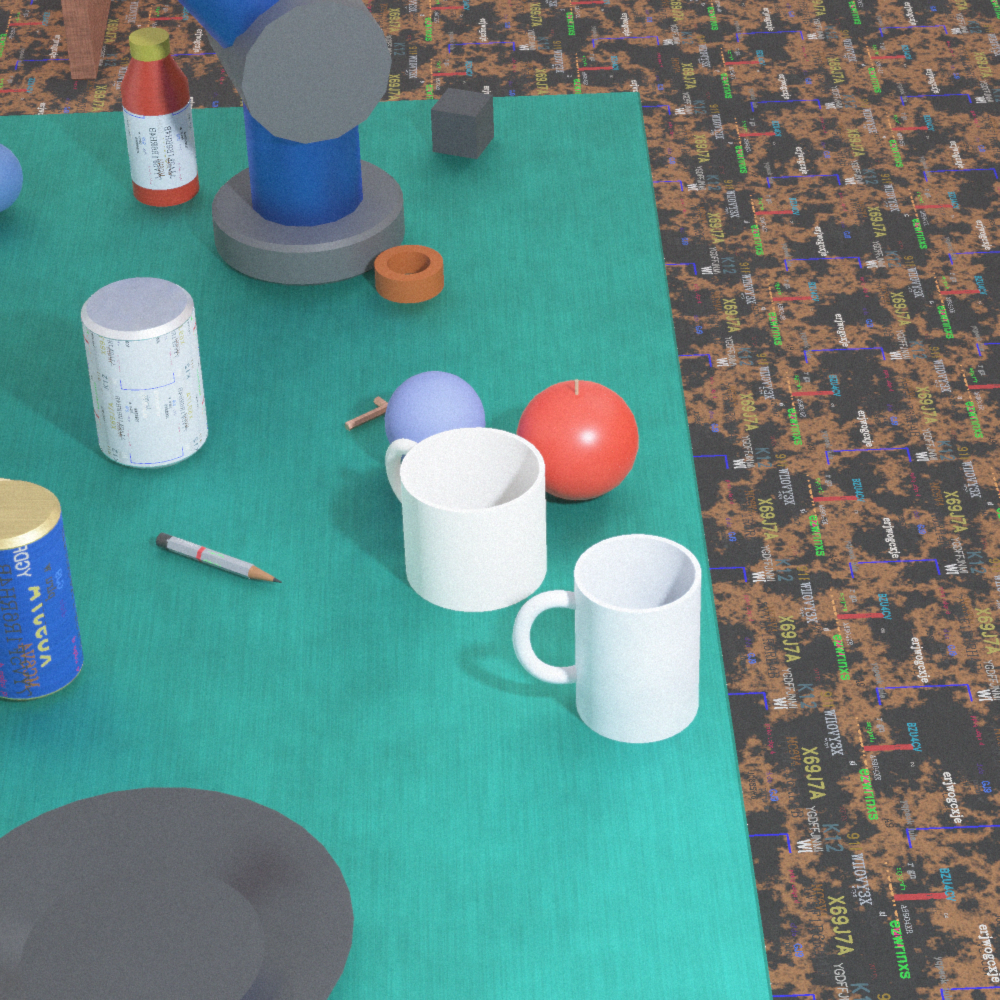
The point at [229, 257] lies at roughly 203 centimetres from the camera.
Between the mug located at [471, 540] and the ball located at [432, 407], the distance is 14 centimetres.
From the lens, the mug located at [471, 540] is about 167 centimetres away.
